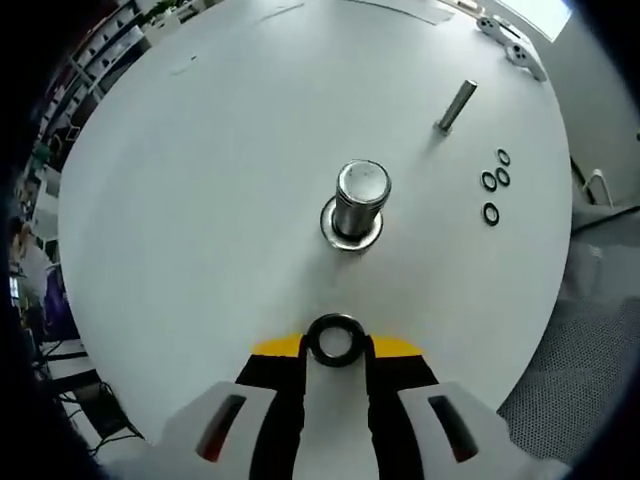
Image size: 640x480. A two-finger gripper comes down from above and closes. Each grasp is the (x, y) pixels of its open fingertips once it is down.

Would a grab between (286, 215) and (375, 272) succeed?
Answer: No

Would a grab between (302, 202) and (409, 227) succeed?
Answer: Yes

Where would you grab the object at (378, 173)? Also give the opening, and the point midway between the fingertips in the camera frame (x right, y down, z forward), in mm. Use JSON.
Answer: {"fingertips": [[335, 272], [375, 155]], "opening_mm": 64, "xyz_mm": [12, -17, 99]}

